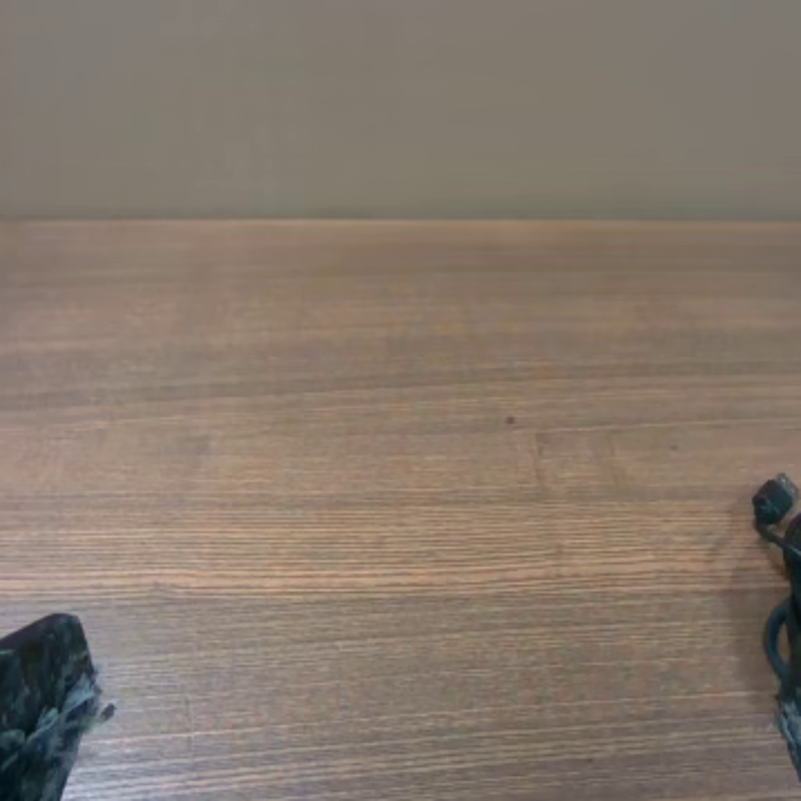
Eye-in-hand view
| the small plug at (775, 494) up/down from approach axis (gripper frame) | Down by 0.11 meters |
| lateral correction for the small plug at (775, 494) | Right by 0.15 meters |
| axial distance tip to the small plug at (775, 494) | 0.20 meters |
